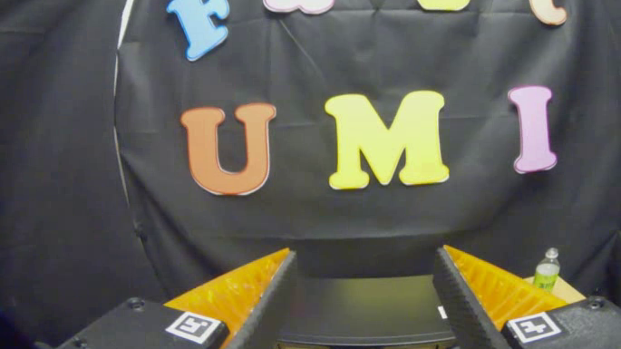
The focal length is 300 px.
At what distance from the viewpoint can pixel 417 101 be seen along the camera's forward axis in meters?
0.800

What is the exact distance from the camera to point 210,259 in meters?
0.923

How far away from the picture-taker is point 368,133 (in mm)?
833

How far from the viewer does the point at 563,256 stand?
2.403 ft

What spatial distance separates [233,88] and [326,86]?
0.295 meters

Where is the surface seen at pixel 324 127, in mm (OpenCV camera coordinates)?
(37, -156, 853)

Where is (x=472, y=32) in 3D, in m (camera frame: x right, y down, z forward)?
(0.499, -0.519, 0.738)

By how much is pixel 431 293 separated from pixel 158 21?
1.281 metres

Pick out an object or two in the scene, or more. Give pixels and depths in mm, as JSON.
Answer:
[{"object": "closed toaster oven", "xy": [368, 331], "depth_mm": 417}]

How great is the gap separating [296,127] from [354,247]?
438 mm

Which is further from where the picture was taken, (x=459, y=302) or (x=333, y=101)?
(x=333, y=101)

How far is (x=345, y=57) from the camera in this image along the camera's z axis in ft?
2.665

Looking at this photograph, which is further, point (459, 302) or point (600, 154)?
point (600, 154)

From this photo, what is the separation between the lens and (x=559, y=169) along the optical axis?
2.365ft

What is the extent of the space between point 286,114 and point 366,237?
1.552 feet

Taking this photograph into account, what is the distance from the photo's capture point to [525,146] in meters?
0.736

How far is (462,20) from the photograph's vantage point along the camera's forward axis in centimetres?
73.2

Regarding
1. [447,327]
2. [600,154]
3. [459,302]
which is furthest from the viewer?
[600,154]
